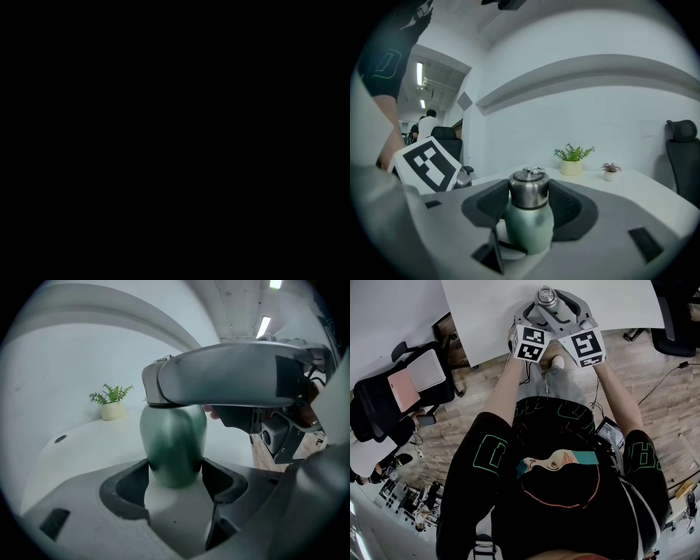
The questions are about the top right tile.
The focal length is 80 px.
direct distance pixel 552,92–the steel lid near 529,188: 69.2 centimeters.
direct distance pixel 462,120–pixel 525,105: 153.2 centimeters.
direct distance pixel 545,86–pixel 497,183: 75.6 centimeters.
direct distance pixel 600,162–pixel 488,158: 112.4 centimeters.
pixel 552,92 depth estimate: 59.3 centimeters.
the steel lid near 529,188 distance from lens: 9.3 centimeters.
